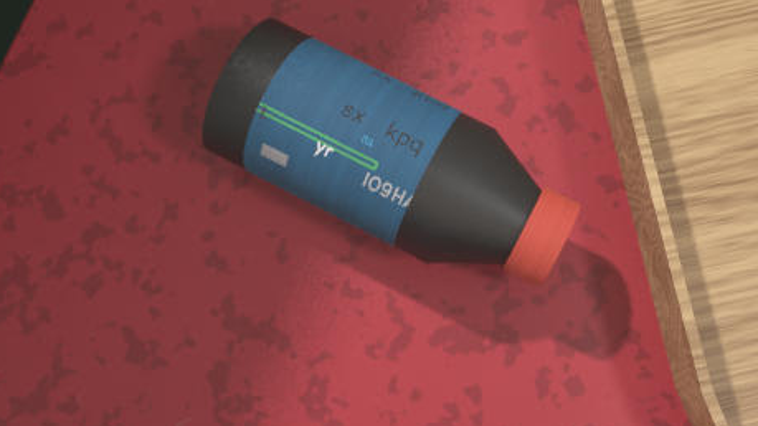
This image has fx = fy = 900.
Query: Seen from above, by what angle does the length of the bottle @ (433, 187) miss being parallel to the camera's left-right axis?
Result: 28 deg
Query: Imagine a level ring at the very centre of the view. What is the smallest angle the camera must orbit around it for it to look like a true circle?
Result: 8 deg
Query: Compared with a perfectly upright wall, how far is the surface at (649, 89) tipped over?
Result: 90 deg
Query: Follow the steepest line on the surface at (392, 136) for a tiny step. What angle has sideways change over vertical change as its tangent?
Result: 81 deg
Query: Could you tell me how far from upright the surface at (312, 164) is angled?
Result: 54 deg
